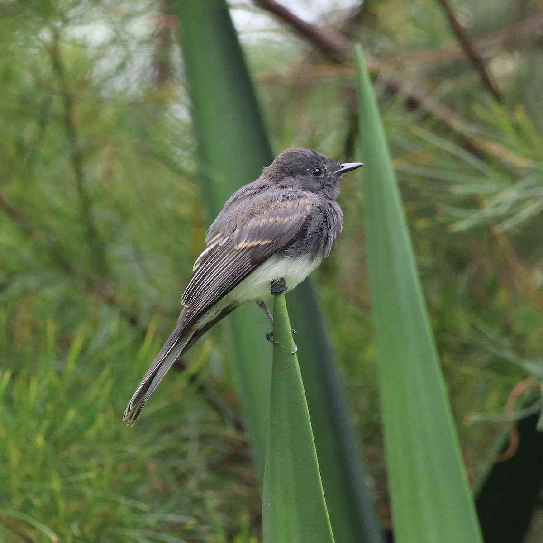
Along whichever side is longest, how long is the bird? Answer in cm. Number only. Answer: 15.0
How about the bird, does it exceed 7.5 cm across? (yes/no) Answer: No
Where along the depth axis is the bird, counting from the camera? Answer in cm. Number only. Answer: 44.1
